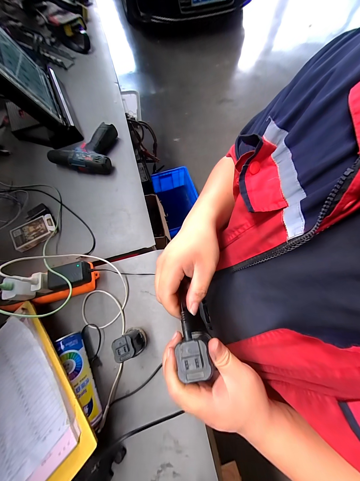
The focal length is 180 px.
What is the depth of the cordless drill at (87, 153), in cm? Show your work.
Endpoints: (48, 151), (109, 151)
Physical span: about 18.7 cm
Span in pixels = 109 - 48 = 61 px
Depth = focal length * physical span / span in pixels = 180 * 18.7 / 61 = 55.2 cm
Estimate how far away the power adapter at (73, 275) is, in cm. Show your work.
Endpoints: (47, 282), (91, 270)
Physical span: about 9.8 cm
Span in pixels = sqrt((91 - 47)^2 + (282 - 270)^2) = 46 px
Depth = focal length * physical span / span in pixels = 180 * 9.8 / 46 = 38.3 cm
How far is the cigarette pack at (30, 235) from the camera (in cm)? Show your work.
Endpoints: (12, 243), (54, 222)
Physical span: about 12.3 cm
Span in pixels = sqrt((54 - 12)^2 + (243 - 222)^2) = 47 px
Depth = focal length * physical span / span in pixels = 180 * 12.3 / 47 = 47.1 cm
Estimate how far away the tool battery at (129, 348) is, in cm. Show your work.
Endpoints: (114, 357), (145, 334)
Physical span: about 7.8 cm
Span in pixels = sqrt((145 - 114)^2 + (357 - 334)^2) = 39 px
Depth = focal length * physical span / span in pixels = 180 * 7.8 / 39 = 36.0 cm
